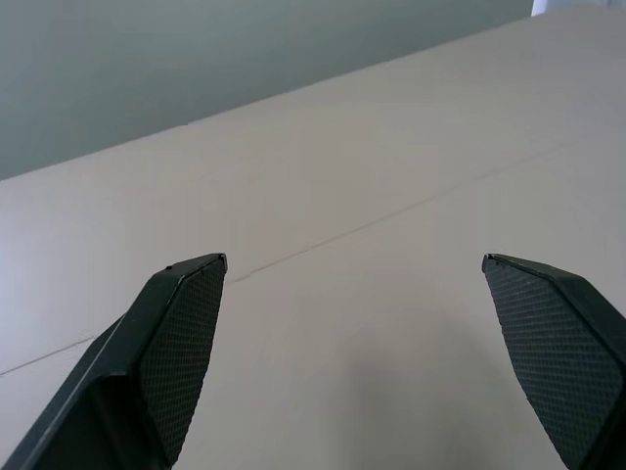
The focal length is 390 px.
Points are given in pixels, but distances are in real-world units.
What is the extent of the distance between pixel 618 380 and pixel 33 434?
0.283 feet

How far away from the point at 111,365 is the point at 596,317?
8.0 cm

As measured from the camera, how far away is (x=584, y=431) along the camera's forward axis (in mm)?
65

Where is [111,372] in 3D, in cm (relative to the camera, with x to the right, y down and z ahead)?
(-3.0, 2.0, 5.7)

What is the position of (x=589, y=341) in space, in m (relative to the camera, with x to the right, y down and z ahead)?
(0.046, 0.018, 0.064)

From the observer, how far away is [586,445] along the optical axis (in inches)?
2.52

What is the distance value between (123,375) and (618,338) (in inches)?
3.05

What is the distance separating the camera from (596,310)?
67mm

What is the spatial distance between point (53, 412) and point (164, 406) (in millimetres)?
17

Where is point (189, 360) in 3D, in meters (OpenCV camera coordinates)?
(-0.024, 0.024, 0.076)

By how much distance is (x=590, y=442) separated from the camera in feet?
0.207

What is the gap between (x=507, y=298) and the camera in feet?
0.301

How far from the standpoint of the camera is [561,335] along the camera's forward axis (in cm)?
7.1

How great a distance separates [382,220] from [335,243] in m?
0.045

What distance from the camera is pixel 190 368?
0.251 feet

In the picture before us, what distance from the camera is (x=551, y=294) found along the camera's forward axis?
0.243ft

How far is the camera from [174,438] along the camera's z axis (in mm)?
69
